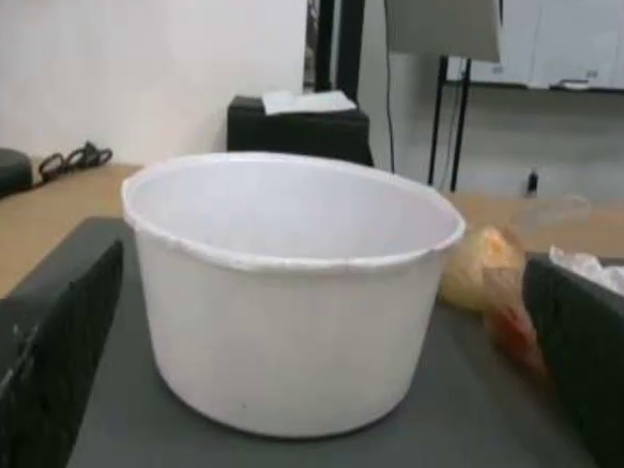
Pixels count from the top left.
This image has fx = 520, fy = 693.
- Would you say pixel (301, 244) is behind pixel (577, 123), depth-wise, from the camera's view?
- no
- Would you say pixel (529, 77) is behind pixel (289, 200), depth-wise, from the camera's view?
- yes
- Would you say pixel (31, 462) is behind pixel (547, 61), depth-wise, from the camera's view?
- no
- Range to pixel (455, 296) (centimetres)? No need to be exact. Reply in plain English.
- Pixel (455, 296) sits about 45 centimetres away.
